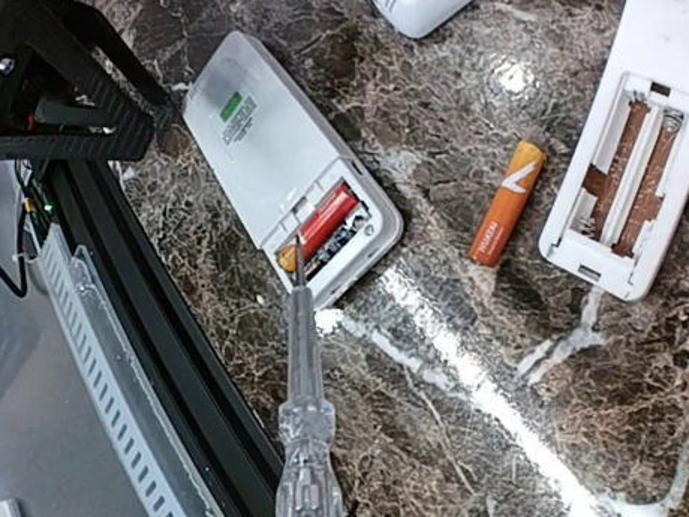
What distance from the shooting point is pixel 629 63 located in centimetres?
12.7

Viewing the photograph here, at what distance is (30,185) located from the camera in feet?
1.365

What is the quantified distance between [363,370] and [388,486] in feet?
0.157

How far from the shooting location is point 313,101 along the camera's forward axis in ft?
0.726

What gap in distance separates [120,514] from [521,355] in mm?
288

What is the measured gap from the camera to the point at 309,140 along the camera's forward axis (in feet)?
0.653

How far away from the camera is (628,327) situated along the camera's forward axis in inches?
5.65

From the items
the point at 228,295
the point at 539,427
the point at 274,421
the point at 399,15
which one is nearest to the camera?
the point at 539,427

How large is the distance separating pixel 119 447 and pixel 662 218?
0.321 meters

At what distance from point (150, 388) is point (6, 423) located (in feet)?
0.993

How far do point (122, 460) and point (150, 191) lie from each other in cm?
17.5

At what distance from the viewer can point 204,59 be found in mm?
269

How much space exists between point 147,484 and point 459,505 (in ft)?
0.661

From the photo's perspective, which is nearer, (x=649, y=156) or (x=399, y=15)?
(x=649, y=156)

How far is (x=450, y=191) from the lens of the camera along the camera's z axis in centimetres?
18.2

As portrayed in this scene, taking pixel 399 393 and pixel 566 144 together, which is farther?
pixel 399 393

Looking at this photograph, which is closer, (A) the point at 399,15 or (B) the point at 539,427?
(B) the point at 539,427

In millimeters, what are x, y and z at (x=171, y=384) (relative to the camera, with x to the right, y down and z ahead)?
(-98, 71, 274)

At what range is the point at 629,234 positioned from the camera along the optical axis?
0.447ft

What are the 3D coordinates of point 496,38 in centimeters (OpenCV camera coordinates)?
(5.7, -8.1, 17.3)

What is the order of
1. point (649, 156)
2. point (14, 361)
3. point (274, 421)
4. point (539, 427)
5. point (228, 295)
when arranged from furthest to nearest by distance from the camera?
point (14, 361) > point (228, 295) > point (274, 421) > point (539, 427) > point (649, 156)

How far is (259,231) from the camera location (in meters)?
0.211

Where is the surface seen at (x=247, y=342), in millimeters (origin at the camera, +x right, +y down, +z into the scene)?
(-45, 39, 236)
